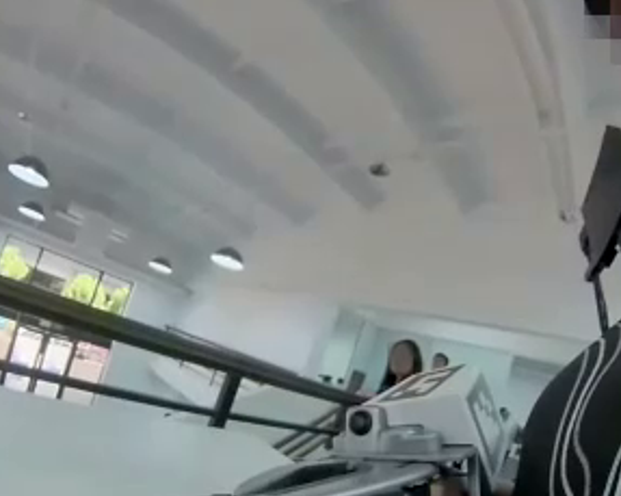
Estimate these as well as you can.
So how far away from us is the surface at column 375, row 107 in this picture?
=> roughly 369.3 cm
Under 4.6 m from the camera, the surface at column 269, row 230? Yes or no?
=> no
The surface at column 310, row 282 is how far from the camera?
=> roughly 567.4 cm
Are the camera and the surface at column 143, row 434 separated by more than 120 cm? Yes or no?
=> no
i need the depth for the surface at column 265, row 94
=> roughly 382.9 cm
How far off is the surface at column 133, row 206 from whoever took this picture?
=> roughly 612.9 cm
